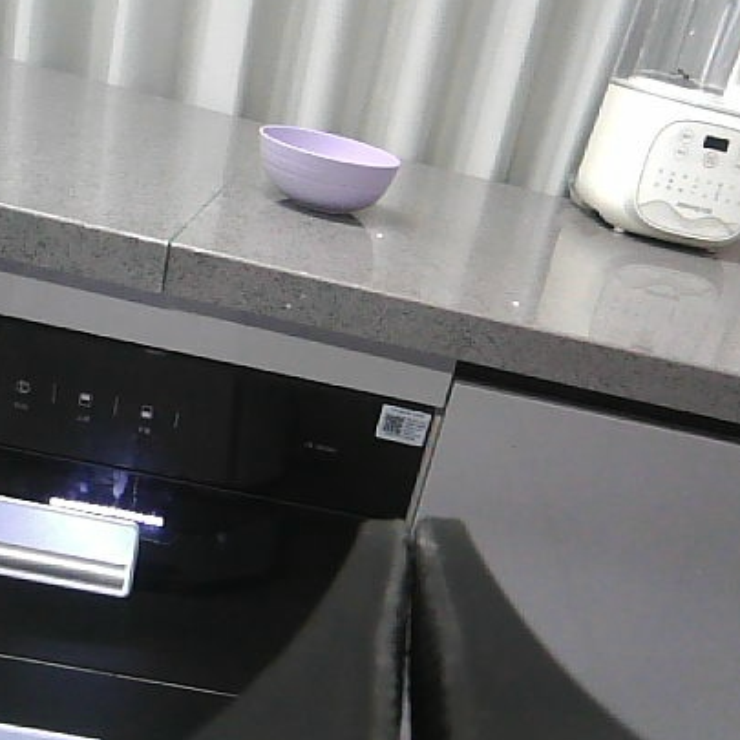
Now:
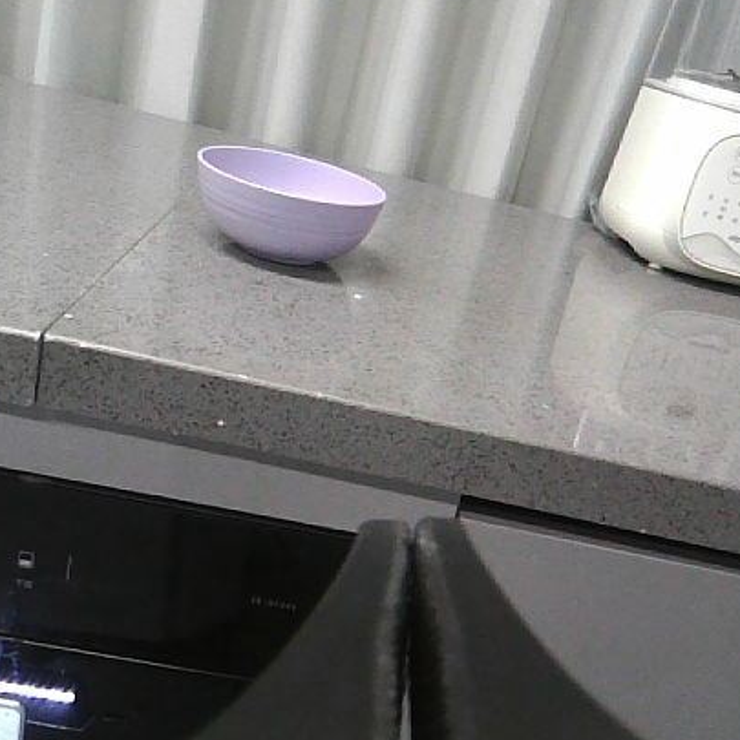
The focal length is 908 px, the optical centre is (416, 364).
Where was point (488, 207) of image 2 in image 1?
[485, 185]
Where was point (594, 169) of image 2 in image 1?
[572, 157]
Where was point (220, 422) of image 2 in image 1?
[287, 306]
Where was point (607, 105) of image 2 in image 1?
[582, 101]
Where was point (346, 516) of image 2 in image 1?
[372, 381]
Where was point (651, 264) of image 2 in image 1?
[615, 228]
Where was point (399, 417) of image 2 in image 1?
[411, 302]
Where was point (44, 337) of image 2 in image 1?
[171, 244]
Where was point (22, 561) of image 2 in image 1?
[144, 413]
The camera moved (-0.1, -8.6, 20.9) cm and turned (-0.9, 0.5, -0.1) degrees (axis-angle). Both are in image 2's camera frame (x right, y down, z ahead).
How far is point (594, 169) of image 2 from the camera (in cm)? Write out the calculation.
In image 1: (572, 157)
Lens distortion: small
Without the rotation = (572, 157) rotated by (0.9, -0.5, 0.1) degrees = (565, 143)
Disparity in x = 565 - 594 = -29 px
Pixels from centre = 565 - 416 = 149 px
Depth = (focal length × move right - pixels from centre × move ahead) / disparity = (908 × (-0.1) - 149 × 20.9) / (-29) = (-90.8 - 3114.1) / (-29) = -3204.9 / (-29) = 110.5 cm
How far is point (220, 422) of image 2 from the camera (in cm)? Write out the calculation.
In image 1: (287, 306)
Lens distortion: small
Without the rotation = (287, 306) rotated by (0.9, -0.5, 0.1) degrees = (279, 291)
Disparity in y = 291 - 422 = -131 px
Pixels from centre = 291 - 364 = -73 px
Depth = (focal length × move down - pixels from centre × move ahead) / disparity = (908 × (-8.6) - (-73) × 20.9) / (-131) = (-7808.8 - (-1525.7)) / (-131) = -6283.1 / (-131) = 48.0 cm
